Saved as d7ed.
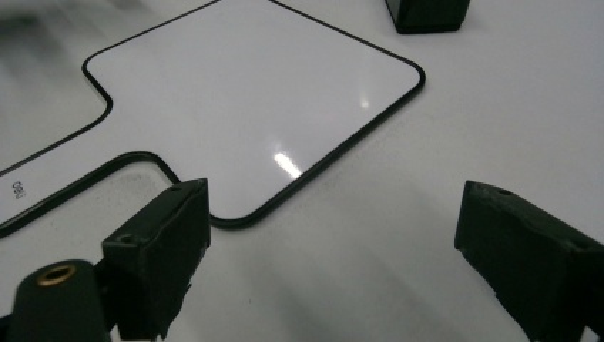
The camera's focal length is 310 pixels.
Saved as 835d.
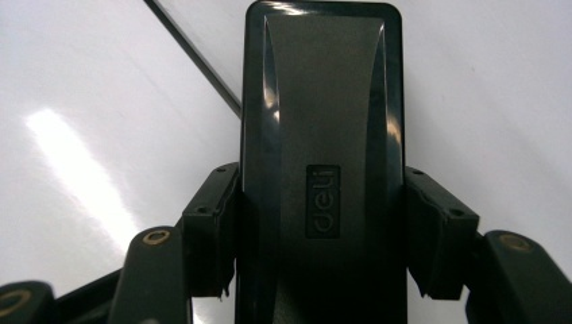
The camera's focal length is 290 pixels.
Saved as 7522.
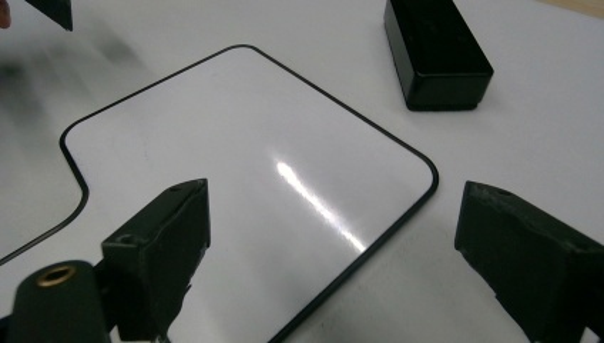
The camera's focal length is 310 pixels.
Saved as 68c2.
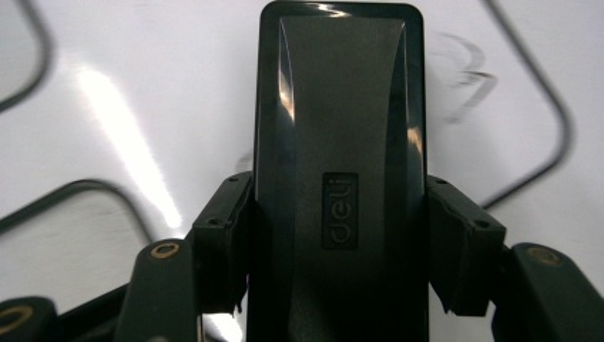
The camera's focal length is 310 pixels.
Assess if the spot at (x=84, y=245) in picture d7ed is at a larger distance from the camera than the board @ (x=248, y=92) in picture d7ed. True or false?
false
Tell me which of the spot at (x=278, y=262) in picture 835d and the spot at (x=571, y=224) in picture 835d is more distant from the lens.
the spot at (x=571, y=224) in picture 835d
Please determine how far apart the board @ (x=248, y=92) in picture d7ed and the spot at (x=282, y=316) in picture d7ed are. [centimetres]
13.7 cm
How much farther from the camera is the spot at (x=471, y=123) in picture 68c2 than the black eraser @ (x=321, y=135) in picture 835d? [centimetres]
4.4 cm
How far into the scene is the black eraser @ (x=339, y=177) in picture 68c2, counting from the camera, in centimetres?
7.6 cm
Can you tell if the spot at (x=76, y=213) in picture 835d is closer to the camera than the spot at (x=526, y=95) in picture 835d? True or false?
true
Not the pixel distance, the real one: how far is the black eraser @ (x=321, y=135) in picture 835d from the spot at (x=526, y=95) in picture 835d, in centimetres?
12.3 cm
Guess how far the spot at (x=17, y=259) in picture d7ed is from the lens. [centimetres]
14.4 cm
